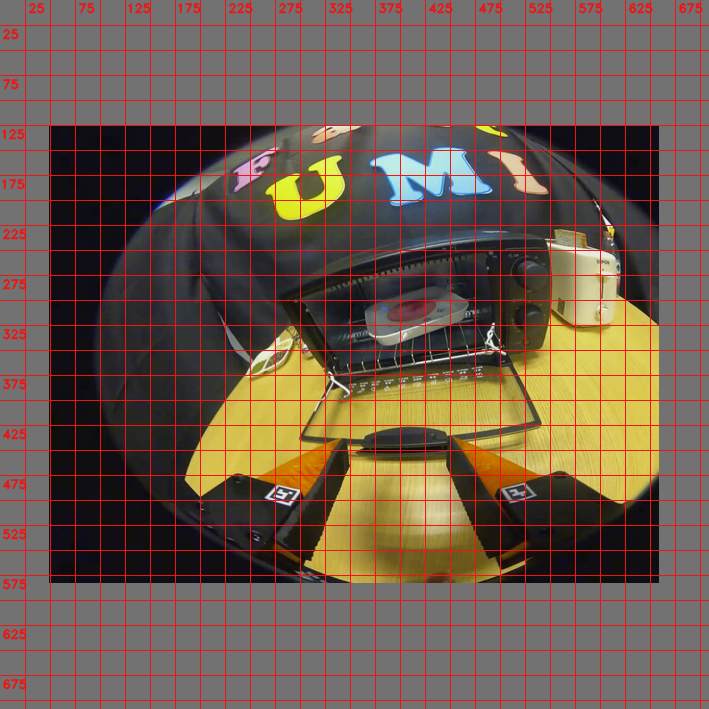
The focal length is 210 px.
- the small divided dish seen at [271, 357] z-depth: 560 mm
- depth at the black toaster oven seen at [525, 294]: 161 mm
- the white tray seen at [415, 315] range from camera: 291 mm
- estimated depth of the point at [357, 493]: 172 mm
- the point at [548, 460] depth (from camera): 105 mm
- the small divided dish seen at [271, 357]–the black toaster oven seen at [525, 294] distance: 584 mm
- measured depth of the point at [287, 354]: 535 mm
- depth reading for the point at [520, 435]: 145 mm
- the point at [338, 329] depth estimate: 344 mm
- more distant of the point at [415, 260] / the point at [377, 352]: The point at [377, 352]
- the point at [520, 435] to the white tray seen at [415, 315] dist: 231 mm
